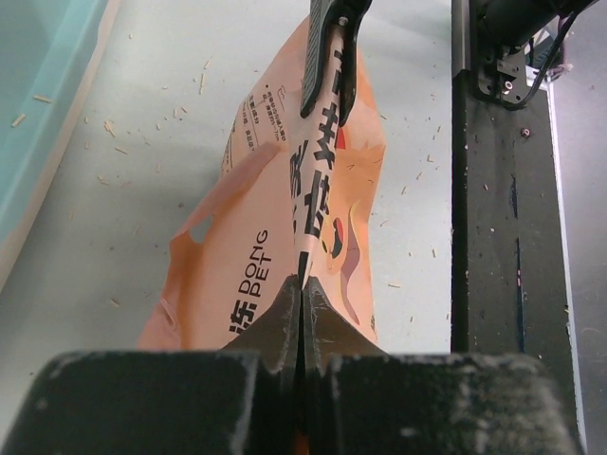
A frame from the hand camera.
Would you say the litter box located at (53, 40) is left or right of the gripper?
left
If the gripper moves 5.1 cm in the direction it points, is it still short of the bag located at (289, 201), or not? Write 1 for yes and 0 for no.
0
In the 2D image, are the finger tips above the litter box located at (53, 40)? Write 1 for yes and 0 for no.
0
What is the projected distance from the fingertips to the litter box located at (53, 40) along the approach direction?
0.122 m
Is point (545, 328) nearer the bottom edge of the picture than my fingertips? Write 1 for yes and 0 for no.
1
